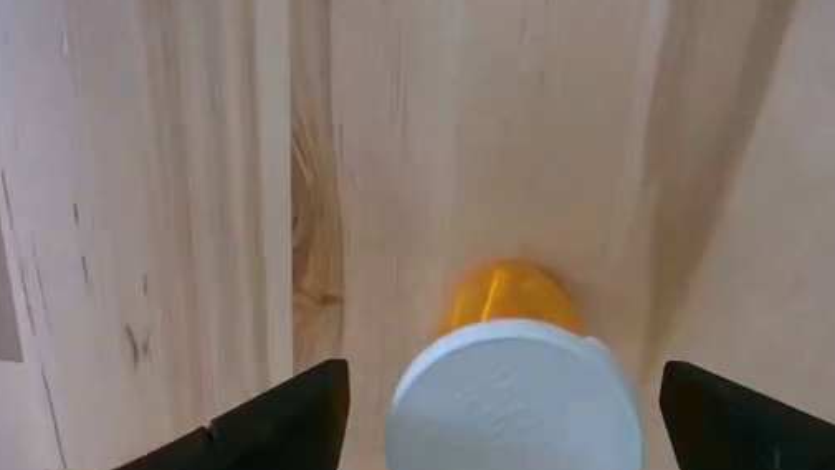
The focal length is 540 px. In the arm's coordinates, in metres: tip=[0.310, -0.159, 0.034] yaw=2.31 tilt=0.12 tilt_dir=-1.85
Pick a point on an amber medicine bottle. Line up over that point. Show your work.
Amber medicine bottle: pixel (513, 426)
Going straight down, the gripper lands at: (517, 387)
Gap right in the image ~ -0.001 m
Gap up in the image ~ 0.001 m
Image right, in the arm's axes = (cos(yaw), sin(yaw)) = (cos(2.31), sin(2.31)) = (-0.674, 0.739)
Image up, in the arm's axes = (-sin(yaw), cos(yaw)) = (-0.739, -0.674)
Move = gap right * image right + gap up * image up = -0.001 * (-0.674, 0.739) + 0.001 * (-0.739, -0.674) = (0.000, -0.001) m
Target = tip + move = (0.310, -0.159) + (0.000, -0.001) = (0.310, -0.160) m
Length of the move = sqrt(0.000**2 + (-0.001)**2) = 0.001 m
Lined up before moving (within 0.02 m)? 0.001 < 0.02, so yes
